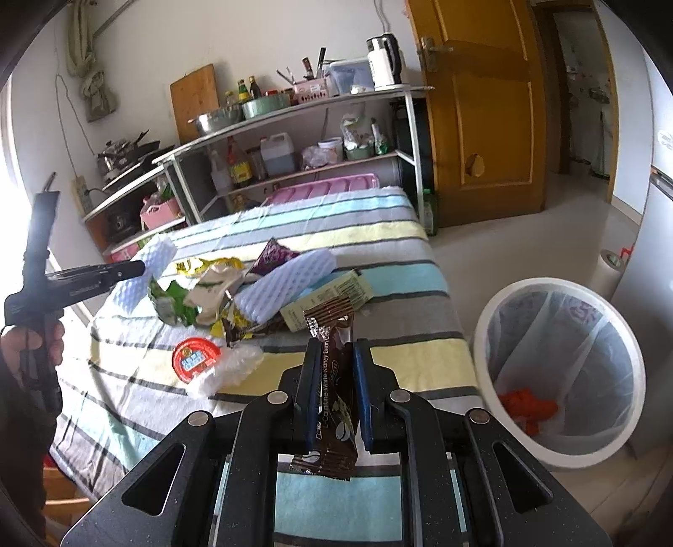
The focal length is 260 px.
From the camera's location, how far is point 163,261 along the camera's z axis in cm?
24.5

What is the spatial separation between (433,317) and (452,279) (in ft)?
2.77

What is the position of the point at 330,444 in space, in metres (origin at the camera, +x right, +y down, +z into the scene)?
(-0.002, 0.064, 0.089)

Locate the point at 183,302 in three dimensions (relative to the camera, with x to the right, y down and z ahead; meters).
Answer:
(-0.159, 0.020, 0.239)

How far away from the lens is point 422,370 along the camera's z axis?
17.2 centimetres

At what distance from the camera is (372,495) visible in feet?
0.37

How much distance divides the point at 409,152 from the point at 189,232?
40.65 inches

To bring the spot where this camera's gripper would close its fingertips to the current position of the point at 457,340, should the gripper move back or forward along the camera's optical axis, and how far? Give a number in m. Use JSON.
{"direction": "forward", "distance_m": 0.057}

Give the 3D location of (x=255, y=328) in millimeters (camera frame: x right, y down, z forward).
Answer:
(-68, 38, 211)

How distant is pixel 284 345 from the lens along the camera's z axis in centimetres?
22.0

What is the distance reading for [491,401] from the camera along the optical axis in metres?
0.17

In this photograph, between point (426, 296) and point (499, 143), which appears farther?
point (499, 143)

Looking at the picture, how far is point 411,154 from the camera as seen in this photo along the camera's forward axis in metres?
1.08

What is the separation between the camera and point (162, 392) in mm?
195

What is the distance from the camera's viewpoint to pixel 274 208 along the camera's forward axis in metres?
0.49

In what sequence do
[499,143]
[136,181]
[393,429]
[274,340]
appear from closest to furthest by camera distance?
1. [393,429]
2. [274,340]
3. [136,181]
4. [499,143]

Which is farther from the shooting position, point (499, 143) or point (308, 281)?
point (499, 143)

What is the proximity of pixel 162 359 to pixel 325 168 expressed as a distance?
1154 millimetres

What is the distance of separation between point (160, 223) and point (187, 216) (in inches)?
6.32

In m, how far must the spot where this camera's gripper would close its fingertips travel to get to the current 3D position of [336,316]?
0.02

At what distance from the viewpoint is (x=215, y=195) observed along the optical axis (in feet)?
3.98

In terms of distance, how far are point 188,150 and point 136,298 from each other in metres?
0.93

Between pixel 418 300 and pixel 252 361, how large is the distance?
0.15 meters

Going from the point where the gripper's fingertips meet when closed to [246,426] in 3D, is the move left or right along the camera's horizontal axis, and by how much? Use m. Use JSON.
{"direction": "left", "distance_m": 0.026}

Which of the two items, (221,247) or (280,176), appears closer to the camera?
(221,247)

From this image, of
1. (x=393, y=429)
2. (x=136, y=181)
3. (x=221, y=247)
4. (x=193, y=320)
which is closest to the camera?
(x=393, y=429)

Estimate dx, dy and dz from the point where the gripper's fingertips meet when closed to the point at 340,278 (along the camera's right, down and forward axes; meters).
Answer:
(0.004, -0.041, 0.104)
